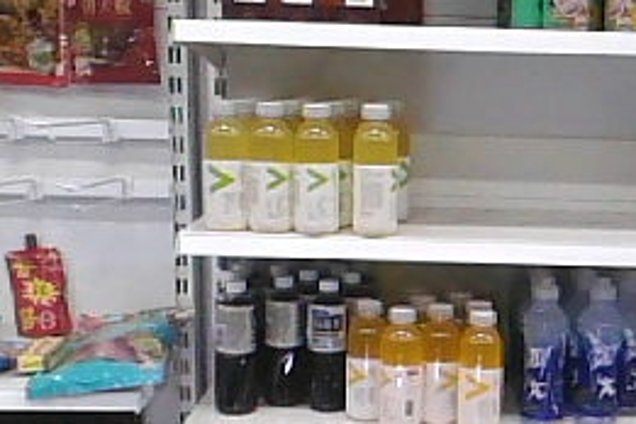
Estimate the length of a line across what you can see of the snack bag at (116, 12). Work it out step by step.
True span ≈ 13.3 cm
Edges: (71, 12), (154, 12)
Span in the image = 154 - 71 = 83 px
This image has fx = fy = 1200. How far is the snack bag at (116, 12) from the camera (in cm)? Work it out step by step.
Distance from the camera = focal length * true span / span in the image = 1200 * 13.3 / 83 = 192.3 cm
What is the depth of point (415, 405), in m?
1.824
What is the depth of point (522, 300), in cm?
194.2
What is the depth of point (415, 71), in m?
1.925
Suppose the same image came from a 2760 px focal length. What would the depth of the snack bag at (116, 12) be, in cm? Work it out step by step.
Distance from the camera = focal length * true span / span in the image = 2760 * 13.3 / 83 = 442.3 cm
